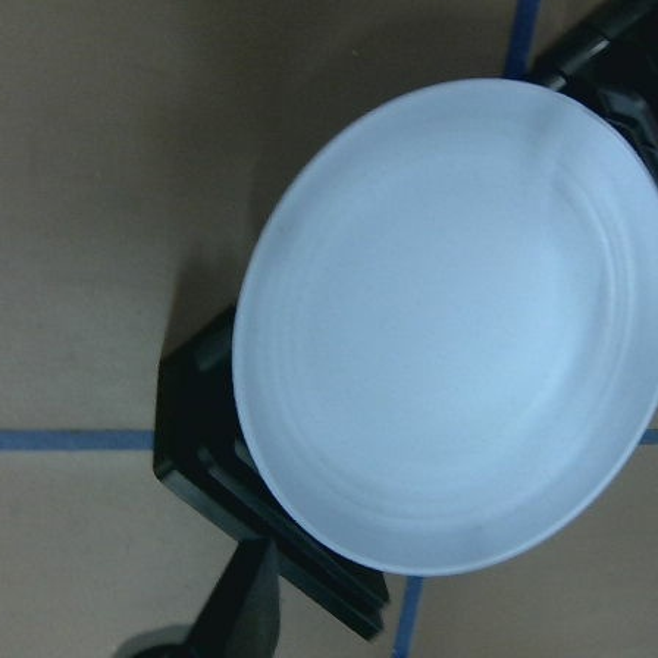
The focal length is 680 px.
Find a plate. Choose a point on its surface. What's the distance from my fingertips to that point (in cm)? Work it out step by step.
Where the fingertips would meet: at (479, 552), depth ~ 16.0 cm
Plate: at (460, 304), depth ~ 29.8 cm
Ahead = object depth - fingertip depth = 29.8 - 16.0 = 13.8 cm
Right of the fingertips ~ 0.2 cm
Down from the fingertips ~ -5.9 cm
Distance = sqrt(ahead**2 + right**2 + down**2) = sqrt(13.8**2 + 0.2**2 + (-5.9)**2) = 15.0 cm
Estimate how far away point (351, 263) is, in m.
0.27
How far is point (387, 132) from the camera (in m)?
0.24
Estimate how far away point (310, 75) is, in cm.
26.5
